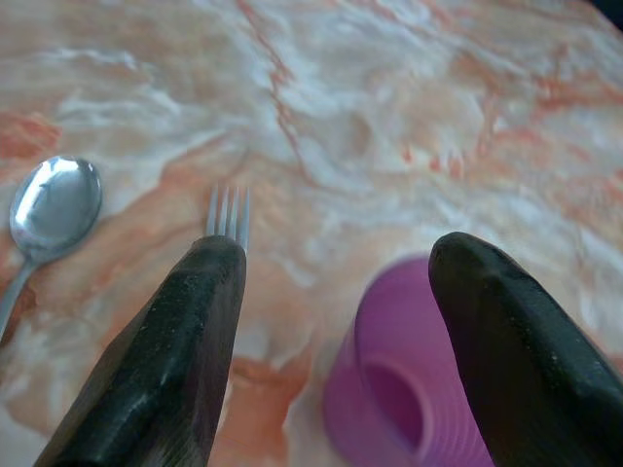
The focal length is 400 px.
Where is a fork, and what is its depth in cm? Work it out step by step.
Pixel: (230, 211)
Endpoints: (208, 217), (248, 220)
Apparent size = sqrt((248 - 208)^2 + (220 - 217)^2) = 40 px
Physical size ≈ 2.4 cm
Distance = focal length * physical size / apparent size = 400 * 2.4 / 40 = 24.0 cm
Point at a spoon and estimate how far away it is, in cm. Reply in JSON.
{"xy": [54, 205], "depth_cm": 20.1}
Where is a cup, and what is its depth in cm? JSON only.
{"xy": [388, 390], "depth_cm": 19.4}
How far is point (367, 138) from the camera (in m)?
0.320
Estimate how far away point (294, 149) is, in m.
0.291
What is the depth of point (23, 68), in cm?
28.1
